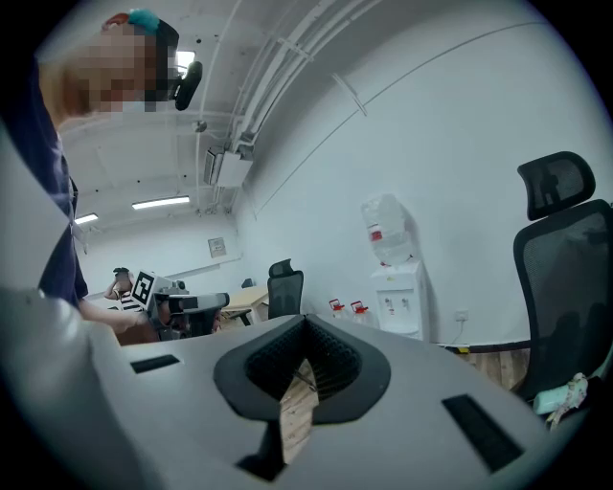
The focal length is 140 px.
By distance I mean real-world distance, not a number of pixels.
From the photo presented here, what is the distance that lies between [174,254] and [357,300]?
4.041 meters

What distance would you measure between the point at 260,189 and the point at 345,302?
216.8cm

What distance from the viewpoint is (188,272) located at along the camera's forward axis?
2.978 metres

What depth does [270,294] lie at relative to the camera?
1456 mm

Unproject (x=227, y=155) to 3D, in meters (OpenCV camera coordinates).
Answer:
(-1.131, -1.262, 1.737)

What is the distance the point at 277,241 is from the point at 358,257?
1.339 metres

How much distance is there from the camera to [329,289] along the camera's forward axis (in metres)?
1.548

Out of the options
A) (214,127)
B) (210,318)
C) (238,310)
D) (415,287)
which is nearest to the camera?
(210,318)

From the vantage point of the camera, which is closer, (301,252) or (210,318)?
(210,318)

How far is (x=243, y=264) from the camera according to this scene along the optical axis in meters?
3.809

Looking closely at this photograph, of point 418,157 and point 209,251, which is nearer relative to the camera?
point 418,157

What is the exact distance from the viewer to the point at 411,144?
73.0 cm

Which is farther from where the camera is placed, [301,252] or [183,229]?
[183,229]

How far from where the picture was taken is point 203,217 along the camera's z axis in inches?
132.37

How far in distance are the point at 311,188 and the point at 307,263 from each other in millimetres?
881

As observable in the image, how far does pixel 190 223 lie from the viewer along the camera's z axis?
3.134 meters

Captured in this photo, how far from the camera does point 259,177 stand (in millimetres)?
2298

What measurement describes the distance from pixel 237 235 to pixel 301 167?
3.049 m

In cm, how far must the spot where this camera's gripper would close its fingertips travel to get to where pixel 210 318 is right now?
20.0

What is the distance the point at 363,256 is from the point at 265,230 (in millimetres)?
1746

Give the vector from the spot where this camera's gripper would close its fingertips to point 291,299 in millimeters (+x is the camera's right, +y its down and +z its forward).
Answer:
(-131, 465, 1185)

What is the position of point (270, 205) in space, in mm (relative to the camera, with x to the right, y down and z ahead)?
(-556, -592, 2167)

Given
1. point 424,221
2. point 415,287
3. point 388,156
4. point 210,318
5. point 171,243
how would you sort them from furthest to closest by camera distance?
point 171,243 → point 388,156 → point 424,221 → point 415,287 → point 210,318

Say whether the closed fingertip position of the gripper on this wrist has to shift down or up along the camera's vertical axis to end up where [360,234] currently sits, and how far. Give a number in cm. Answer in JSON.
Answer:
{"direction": "up", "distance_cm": 12.4}

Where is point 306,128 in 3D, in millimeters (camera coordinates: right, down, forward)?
(6, -1262, 1347)

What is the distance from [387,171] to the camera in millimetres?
907

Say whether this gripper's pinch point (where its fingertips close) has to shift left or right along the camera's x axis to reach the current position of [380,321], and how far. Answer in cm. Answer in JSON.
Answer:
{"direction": "right", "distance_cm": 51.8}
